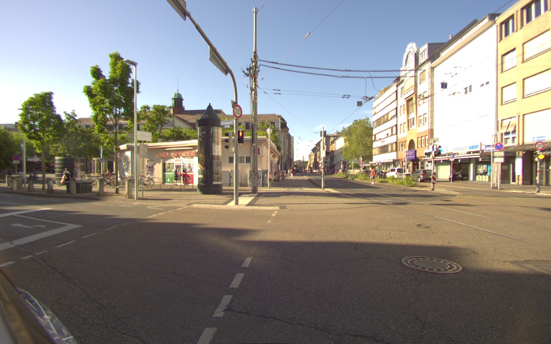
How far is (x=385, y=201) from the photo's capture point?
12.2m

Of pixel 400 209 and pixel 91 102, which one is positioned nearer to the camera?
pixel 400 209

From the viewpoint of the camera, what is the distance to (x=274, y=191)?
17.1 m

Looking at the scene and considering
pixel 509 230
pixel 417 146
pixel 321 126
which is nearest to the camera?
pixel 509 230

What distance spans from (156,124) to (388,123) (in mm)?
45675

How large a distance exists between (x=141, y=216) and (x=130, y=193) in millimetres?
7275

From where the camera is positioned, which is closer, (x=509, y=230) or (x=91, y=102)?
(x=509, y=230)

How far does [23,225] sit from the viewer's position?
25.3ft

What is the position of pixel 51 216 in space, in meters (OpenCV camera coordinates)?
(-6.93, 1.41, 9.01)

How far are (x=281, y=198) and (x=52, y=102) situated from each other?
20.1m

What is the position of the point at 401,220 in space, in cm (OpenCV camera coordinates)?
(346, 126, 761)

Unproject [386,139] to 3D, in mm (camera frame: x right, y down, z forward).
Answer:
(24835, -6568, 61422)

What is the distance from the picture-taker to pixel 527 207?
974 cm

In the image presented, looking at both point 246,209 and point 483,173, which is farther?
point 483,173

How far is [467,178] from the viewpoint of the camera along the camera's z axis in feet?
110

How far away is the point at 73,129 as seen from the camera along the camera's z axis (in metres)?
31.5

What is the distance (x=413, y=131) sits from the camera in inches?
1892

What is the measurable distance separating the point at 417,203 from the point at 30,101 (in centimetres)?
2589

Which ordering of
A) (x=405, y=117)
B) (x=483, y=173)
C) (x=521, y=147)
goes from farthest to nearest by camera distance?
(x=405, y=117) → (x=483, y=173) → (x=521, y=147)

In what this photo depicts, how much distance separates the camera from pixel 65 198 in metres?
16.0

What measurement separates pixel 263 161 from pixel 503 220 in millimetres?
19219

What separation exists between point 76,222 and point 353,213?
8.13 m

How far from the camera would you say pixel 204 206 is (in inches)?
466
